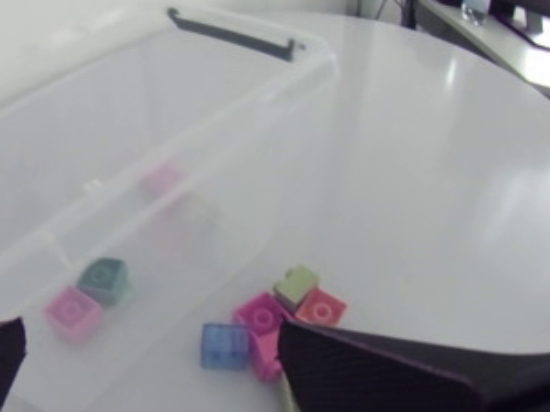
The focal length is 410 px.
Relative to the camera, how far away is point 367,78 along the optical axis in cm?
63.2

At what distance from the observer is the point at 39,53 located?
0.254 metres

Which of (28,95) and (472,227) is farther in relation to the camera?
(472,227)

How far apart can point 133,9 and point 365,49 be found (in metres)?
0.526

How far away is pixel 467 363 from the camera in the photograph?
60 millimetres

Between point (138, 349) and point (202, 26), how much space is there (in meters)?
0.252

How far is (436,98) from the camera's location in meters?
0.617

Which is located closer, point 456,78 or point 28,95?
point 28,95

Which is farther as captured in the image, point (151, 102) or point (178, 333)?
point (151, 102)

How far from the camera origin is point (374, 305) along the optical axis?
1.082ft

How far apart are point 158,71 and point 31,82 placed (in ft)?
0.393

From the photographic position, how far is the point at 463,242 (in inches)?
15.61

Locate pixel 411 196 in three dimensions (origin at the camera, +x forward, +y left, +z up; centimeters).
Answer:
(43.4, -15.0, 1.1)

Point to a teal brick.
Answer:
[108, 282]

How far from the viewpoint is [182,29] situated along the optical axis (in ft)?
1.039

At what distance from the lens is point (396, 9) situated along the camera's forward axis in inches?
55.59

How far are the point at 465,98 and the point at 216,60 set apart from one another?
1.653 ft

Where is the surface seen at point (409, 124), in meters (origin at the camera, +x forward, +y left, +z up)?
(0.545, -0.191, 0.110)

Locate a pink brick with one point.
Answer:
(71, 311)
